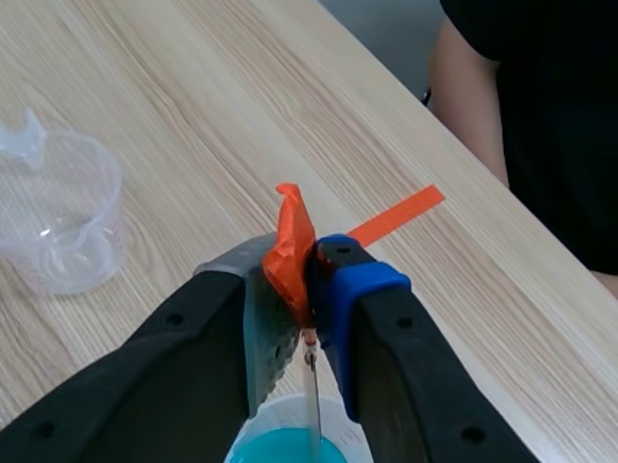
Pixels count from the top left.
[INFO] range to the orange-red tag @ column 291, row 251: 0.114 metres.
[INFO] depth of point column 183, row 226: 0.472 metres.
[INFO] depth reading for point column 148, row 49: 0.572 metres.
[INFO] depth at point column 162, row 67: 0.563 metres.
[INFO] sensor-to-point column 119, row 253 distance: 0.418 metres.
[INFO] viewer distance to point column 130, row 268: 0.448 metres.
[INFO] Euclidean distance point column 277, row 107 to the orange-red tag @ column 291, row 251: 0.459 metres.
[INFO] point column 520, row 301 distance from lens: 0.475 metres.
